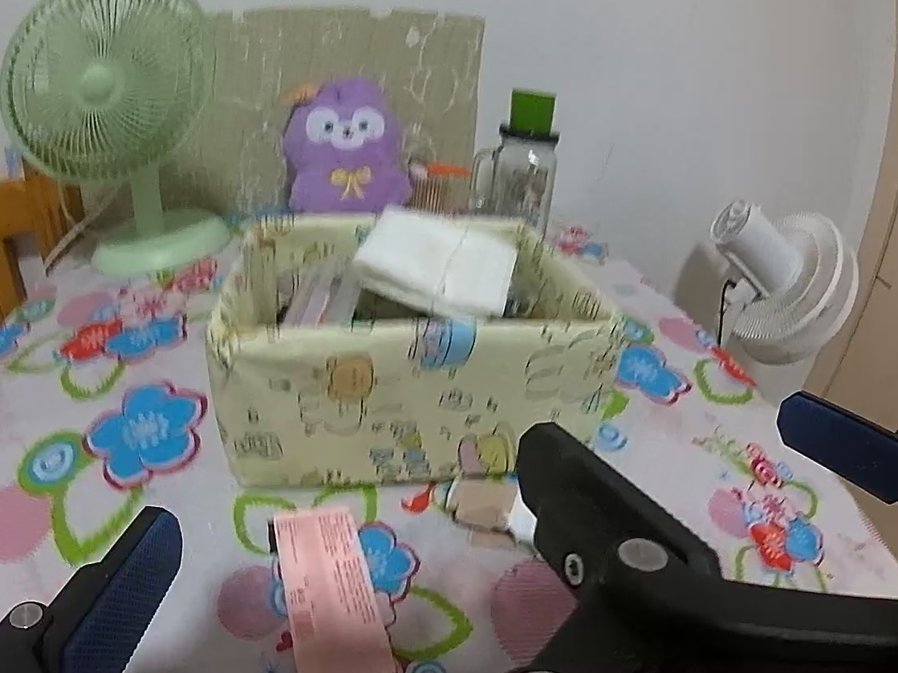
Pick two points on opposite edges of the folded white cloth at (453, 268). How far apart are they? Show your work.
Physical span ≈ 9.0 cm
Opposite edges: (358, 247), (511, 281)
Span in the image = √((511 - 358)² + (281 - 247)²) = 157 px
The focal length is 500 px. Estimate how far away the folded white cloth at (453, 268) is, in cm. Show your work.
Distance = focal length × physical span / span in the image = 500 × 9.0 / 157 = 28.7 cm
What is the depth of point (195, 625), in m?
0.19
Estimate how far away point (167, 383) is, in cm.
32.8
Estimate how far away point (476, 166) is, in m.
0.56
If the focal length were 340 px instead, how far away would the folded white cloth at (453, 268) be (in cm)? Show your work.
Distance = focal length × physical span / span in the image = 340 × 9.0 / 157 = 19.5 cm
